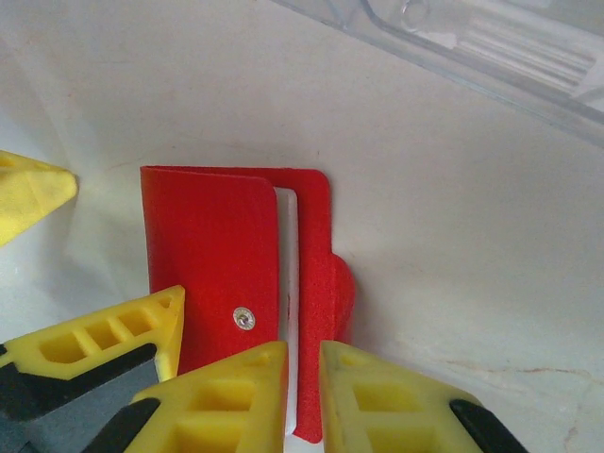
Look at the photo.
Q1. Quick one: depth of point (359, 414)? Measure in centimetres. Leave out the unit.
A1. 6.0

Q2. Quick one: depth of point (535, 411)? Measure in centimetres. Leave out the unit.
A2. 10.8

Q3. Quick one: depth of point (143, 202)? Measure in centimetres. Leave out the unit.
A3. 15.9

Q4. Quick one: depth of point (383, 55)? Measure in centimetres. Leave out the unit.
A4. 11.2

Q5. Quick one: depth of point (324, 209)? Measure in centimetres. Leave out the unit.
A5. 12.7

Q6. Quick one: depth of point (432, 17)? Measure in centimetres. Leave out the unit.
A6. 10.4

